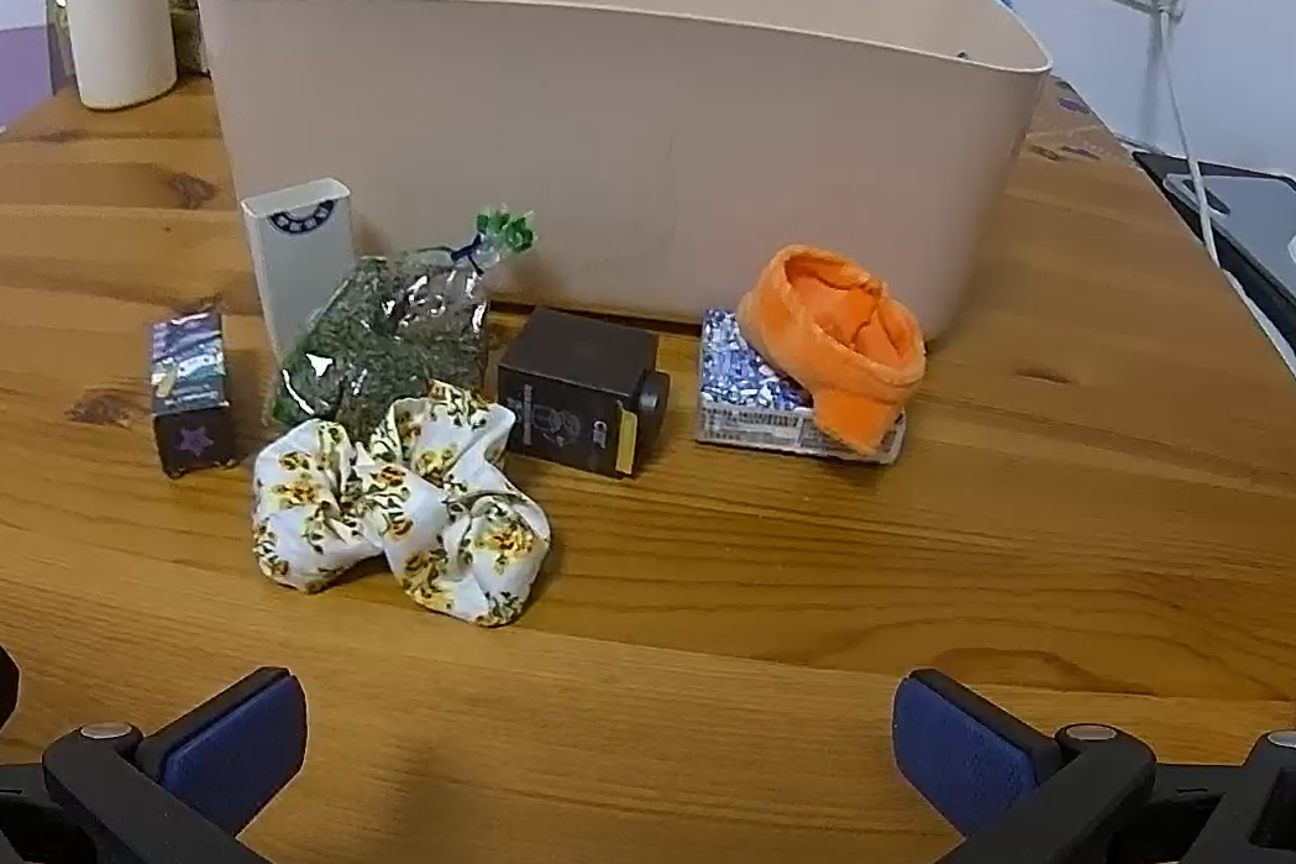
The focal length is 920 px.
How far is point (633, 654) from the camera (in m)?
0.228
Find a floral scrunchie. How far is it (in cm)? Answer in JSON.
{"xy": [397, 516], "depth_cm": 22.3}
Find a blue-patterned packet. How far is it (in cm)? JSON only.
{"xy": [749, 398], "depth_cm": 27.6}
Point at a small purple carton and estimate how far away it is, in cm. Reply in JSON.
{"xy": [193, 398], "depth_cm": 25.1}
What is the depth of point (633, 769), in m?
0.203
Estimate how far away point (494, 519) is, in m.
0.233
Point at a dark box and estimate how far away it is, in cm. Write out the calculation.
Location: (582, 404)
Opposite edges: (493, 369), (664, 414)
Apparent size = √((664 − 493)² + (414 − 369)²) = 177 px
Physical size ≈ 5.1 cm
Depth = focal length × physical size ÷ apparent size = 920 × 5.1 ÷ 177 = 26.5 cm
